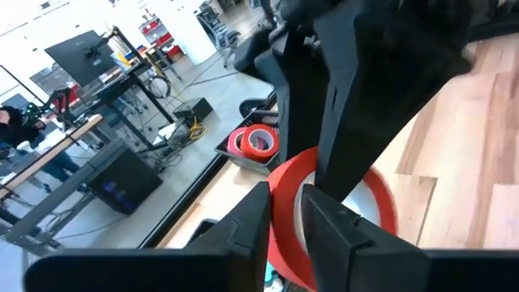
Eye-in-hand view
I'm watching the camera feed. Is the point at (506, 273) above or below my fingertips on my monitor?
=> below
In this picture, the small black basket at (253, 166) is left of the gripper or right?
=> left
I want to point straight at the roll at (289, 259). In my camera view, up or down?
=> down
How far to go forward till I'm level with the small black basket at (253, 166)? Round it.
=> 28 cm
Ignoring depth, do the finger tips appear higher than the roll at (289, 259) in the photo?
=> yes
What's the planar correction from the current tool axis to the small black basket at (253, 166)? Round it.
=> left: 2 cm, then down: 11 cm
